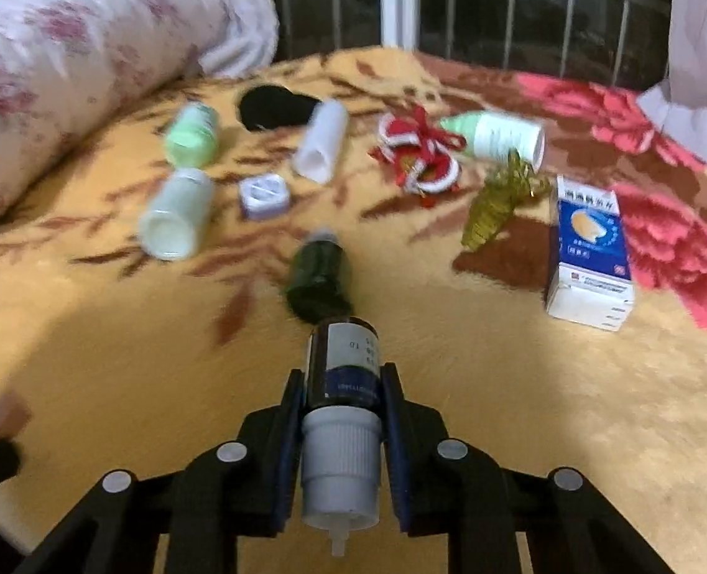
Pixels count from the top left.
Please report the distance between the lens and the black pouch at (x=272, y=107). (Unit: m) 0.362 metres
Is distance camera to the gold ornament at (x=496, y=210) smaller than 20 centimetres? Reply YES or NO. NO
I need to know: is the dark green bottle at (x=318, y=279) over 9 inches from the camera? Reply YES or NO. NO
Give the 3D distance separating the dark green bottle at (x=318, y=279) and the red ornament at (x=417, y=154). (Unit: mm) 137 millimetres
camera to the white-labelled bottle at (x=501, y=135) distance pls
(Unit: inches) 11.7 inches
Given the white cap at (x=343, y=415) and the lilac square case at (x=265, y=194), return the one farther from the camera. the lilac square case
